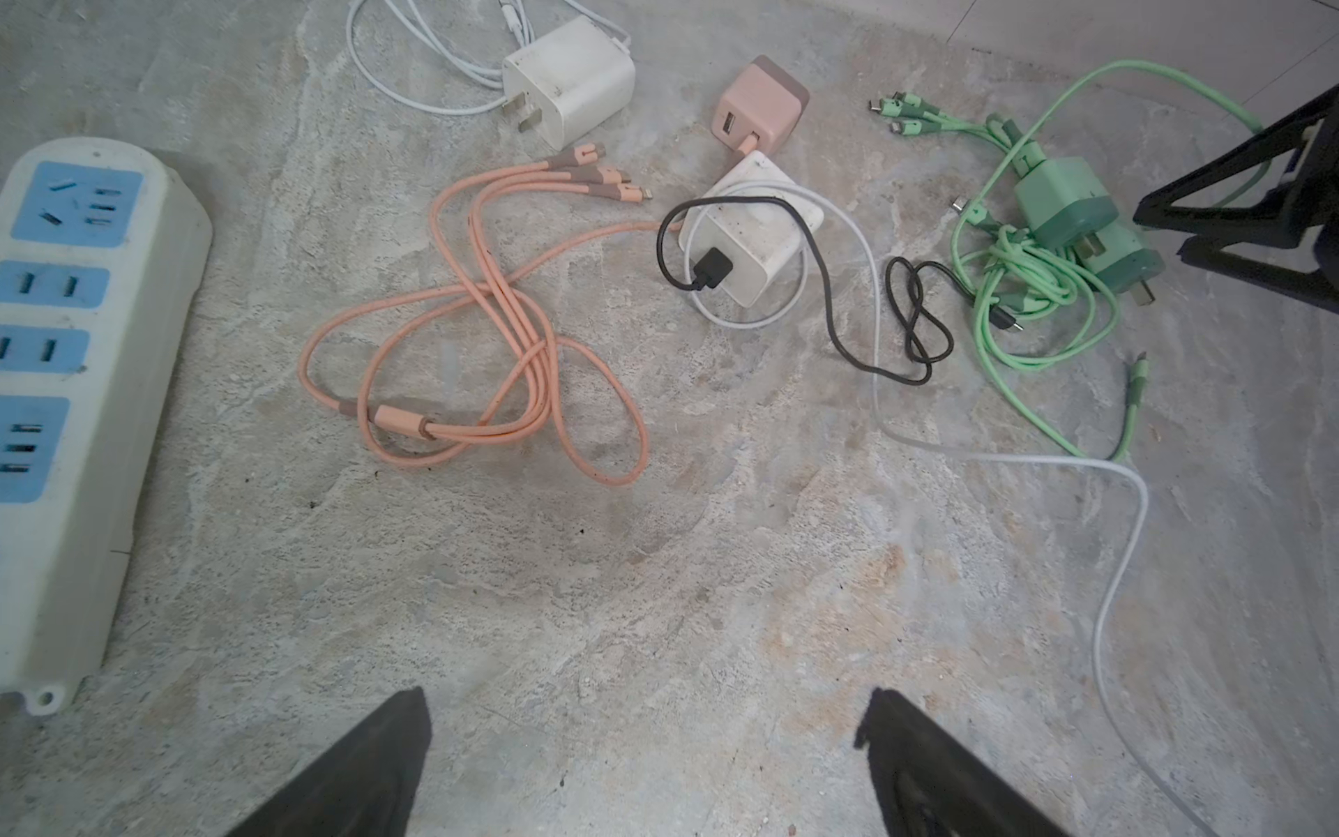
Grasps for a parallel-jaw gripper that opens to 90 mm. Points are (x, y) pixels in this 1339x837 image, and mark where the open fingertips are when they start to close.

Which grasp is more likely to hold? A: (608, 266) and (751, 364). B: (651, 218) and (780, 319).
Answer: B

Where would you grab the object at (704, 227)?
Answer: [[657, 206], [782, 312]]

